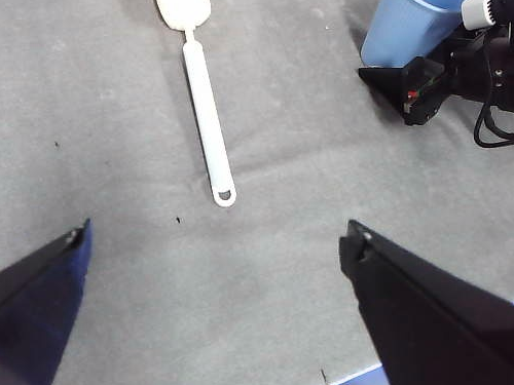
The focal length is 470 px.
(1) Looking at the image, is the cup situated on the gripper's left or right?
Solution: right
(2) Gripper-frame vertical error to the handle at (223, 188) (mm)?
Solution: down 100 millimetres
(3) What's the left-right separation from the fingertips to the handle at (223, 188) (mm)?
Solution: right 4 millimetres
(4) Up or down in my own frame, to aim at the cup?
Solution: up
